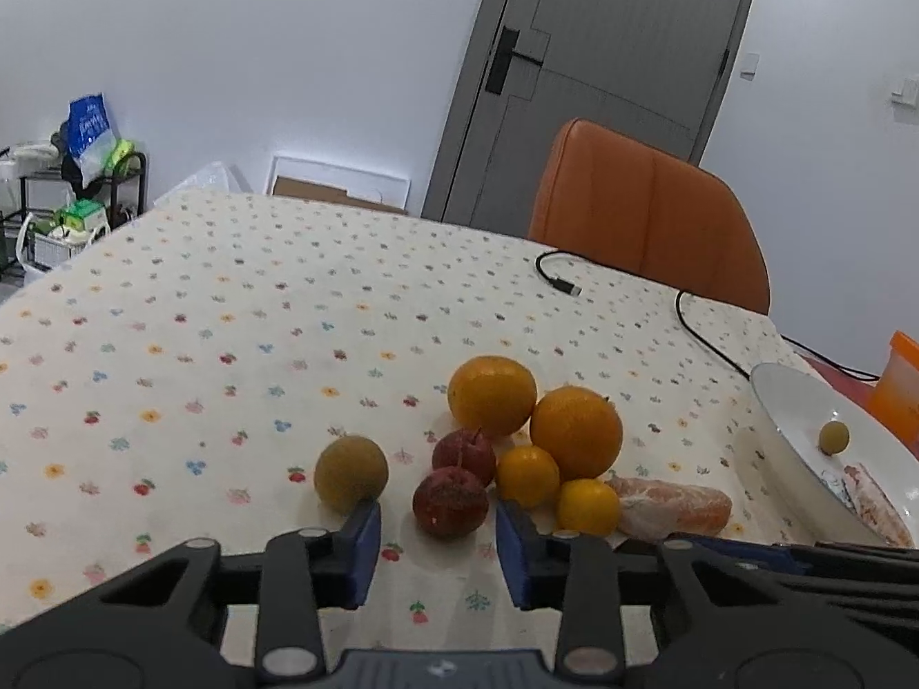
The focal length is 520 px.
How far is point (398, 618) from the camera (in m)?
0.145
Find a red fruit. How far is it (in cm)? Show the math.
Location: (464, 447)
Endpoints: (438, 442), (496, 464)
Apparent size = √((496 - 438)² + (464 - 442)²) = 62 px
True size ≈ 2.4 cm
Depth = focal length · true size / apparent size = 520 · 2.4 / 62 = 20.1 cm
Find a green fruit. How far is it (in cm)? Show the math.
Location: (352, 469)
Endpoints: (316, 490), (384, 454)
Apparent size = √((384 - 316)² + (490 - 454)²) = 77 px
True size ≈ 2.6 cm
Depth = focal length · true size / apparent size = 520 · 2.6 / 77 = 17.6 cm
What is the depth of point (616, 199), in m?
0.644
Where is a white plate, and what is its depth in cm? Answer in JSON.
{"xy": [793, 404], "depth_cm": 32.1}
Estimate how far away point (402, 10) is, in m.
1.281
